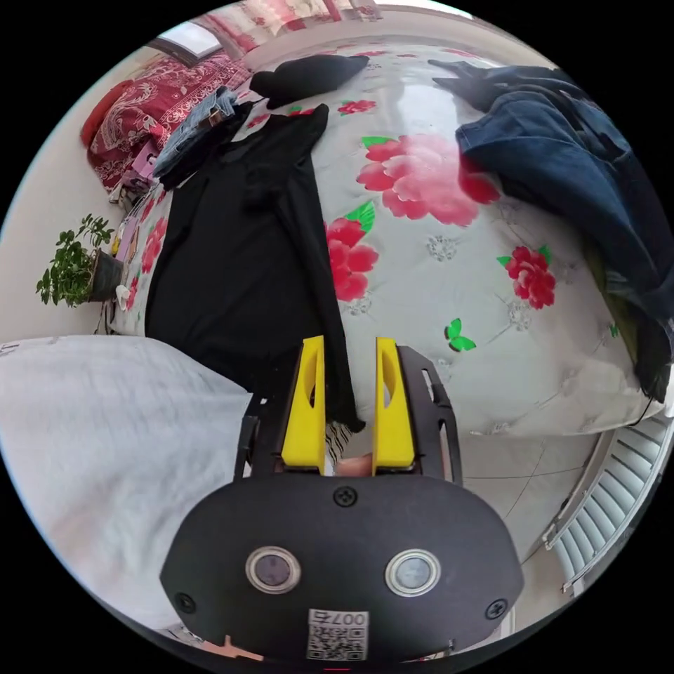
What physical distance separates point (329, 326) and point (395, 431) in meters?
0.22

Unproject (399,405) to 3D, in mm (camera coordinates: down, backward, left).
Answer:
(24, -76, -27)

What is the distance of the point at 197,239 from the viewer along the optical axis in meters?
0.39

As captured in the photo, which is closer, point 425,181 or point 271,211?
point 425,181

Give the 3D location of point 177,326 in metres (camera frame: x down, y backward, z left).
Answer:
(-0.046, -0.401, 0.391)

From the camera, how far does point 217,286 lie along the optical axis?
357mm

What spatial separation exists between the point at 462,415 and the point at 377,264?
0.801 feet

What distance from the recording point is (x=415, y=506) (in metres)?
0.04

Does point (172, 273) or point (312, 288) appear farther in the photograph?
point (172, 273)

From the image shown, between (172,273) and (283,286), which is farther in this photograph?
(172,273)

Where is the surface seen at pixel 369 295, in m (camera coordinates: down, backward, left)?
(-0.069, -0.268, -0.050)

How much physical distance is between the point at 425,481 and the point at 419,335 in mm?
222

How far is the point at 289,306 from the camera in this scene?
30.8cm

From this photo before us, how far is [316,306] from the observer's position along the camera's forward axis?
29.2cm

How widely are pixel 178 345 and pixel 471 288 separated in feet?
1.95

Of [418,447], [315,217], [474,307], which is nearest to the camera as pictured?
[418,447]

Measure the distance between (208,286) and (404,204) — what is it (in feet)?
1.33

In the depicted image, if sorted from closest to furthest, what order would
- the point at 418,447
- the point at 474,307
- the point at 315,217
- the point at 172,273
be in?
the point at 418,447 < the point at 474,307 < the point at 315,217 < the point at 172,273

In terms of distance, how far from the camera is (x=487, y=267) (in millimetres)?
214

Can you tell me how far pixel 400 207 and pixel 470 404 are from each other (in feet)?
0.99

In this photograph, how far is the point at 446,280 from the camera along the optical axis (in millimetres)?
234

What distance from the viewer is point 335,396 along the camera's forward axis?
0.936 feet

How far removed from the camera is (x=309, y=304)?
29.7 centimetres
